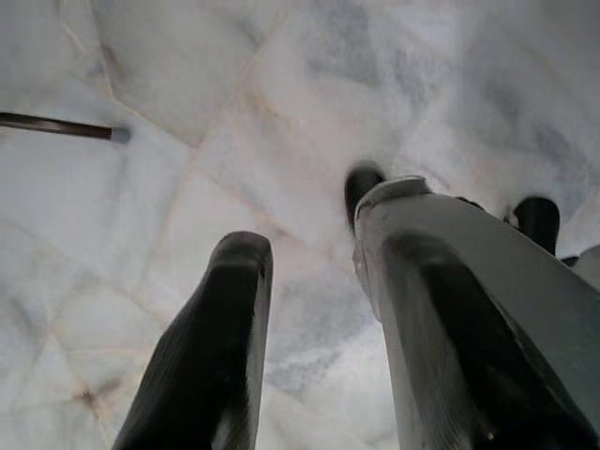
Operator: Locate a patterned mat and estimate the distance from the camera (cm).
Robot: Not in the image.
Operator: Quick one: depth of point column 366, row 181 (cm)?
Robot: 58.6
